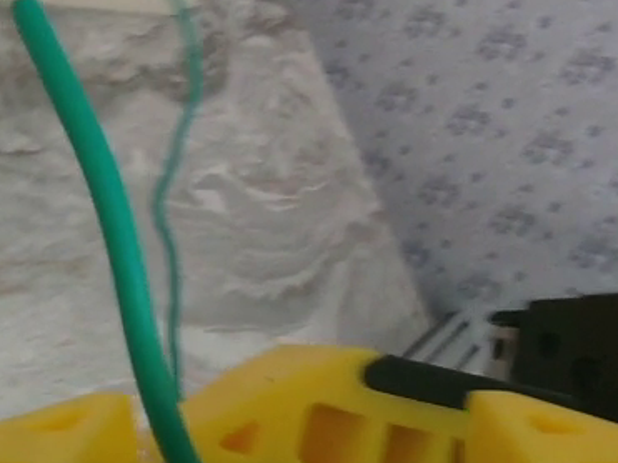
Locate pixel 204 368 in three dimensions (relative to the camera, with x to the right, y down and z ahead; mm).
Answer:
(-74, 96, 468)

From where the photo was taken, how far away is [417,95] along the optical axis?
717 mm

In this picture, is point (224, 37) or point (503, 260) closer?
point (224, 37)

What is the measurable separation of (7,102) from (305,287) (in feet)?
0.93

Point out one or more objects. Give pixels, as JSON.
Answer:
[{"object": "green cable", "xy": [109, 233]}]

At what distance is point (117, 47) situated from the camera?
19.31 inches

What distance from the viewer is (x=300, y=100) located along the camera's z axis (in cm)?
64.6

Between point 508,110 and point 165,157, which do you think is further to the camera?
point 508,110

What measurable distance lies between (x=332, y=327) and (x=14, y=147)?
0.30 m

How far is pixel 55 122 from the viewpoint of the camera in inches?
17.04

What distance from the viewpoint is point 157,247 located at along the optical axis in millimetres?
467

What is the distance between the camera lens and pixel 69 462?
7.1cm

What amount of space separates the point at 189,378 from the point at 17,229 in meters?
0.15

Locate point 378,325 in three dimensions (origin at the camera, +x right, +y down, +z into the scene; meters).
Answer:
(0.066, 0.089, 0.633)

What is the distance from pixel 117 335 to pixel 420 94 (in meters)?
0.44

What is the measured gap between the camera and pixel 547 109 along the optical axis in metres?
0.65

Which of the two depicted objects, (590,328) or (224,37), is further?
(224,37)

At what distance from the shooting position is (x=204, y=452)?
0.340 ft
